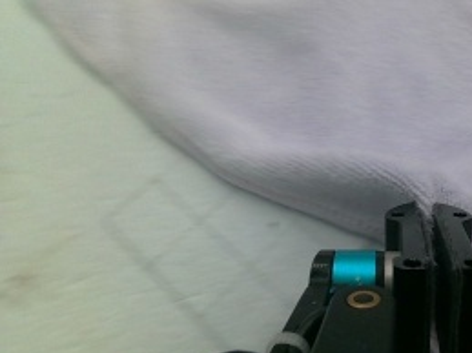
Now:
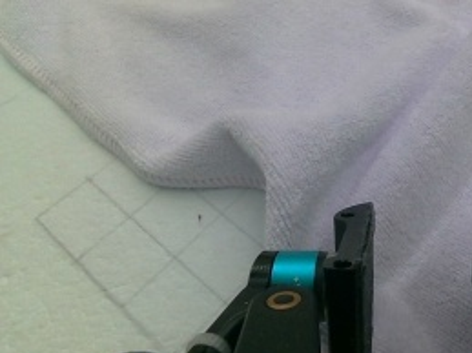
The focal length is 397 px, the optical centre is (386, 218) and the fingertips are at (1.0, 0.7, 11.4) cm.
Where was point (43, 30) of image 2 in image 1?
[103, 19]
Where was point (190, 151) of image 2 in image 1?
[265, 154]
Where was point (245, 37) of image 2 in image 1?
[312, 31]
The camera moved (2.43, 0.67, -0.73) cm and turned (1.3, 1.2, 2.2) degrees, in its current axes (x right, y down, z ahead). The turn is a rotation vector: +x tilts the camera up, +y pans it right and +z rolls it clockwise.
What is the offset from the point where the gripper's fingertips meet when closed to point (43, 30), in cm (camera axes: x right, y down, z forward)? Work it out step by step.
In image 1: (103, 19)
Lens distortion: small
Without the rotation = (103, 19) rotated by (-1.3, -1.2, -2.2) degrees = (86, 38)
Disparity in x = 86 − 43 = 43 px
Pixels from centre = 86 − 386 = -300 px
Depth = (focal length × move right − pixels from centre × move ahead) / disparity = (397 × 2.43 − (-300) × (-0.73)) / 43 = (964.71 − 219) / 43 = 745.71 / 43 = 17.3 cm
Right of the camera ≈ -15.1 cm
Down from the camera ≈ -8.3 cm
Offset = (right, down, depth) − fingertips = (-15.1, -8.3, 17.3) − (1.0, 0.7, 11.4) = (-16.1, -9.0, 5.9) cm
Between the fingers? no
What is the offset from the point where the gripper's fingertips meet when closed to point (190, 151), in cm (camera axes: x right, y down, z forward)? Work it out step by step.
In image 1: (265, 154)
Lens distortion: small
Without the rotation = (265, 154) rotated by (-1.3, -1.2, -2.2) degrees = (254, 168)
Disparity in x = 254 − 190 = 64 px
Pixels from centre = 254 − 386 = -132 px
Depth = (focal length × move right − pixels from centre × move ahead) / disparity = (397 × 2.43 − (-132) × (-0.73)) / 64 = (964.71 − 96.36) / 64 = 868.35 / 64 = 13.6 cm
Right of the camera = (x − centre x) × depth / focal length = (190 − 386) × 13.6 / 397 = -6.7 cm
Down from the camera = (y − centre y) × depth / focal length = (151 − 218) × 13.6 / 397 = -2.3 cm
Offset = (right, down, depth) − fingertips = (-6.7, -2.3, 13.6) − (1.0, 0.7, 11.4) = (-7.7, -3.0, 2.2) cm
Between the fingers? no
